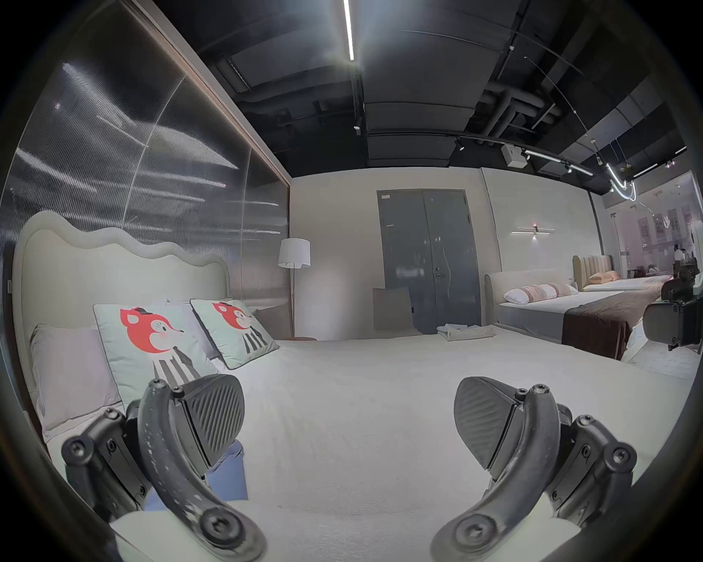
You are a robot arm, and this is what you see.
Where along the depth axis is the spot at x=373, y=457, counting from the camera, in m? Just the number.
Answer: 0.29
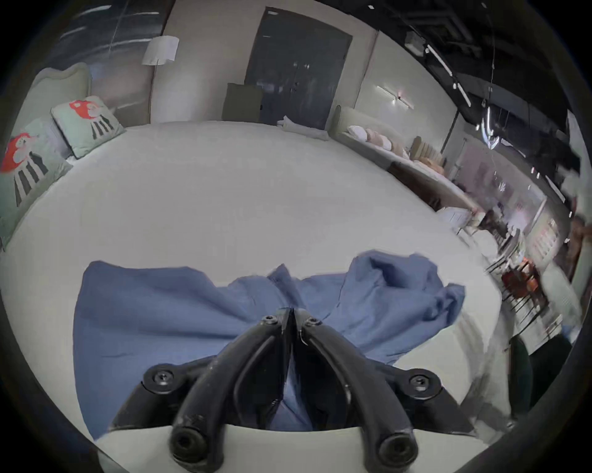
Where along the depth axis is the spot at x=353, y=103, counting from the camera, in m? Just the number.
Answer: 2.41
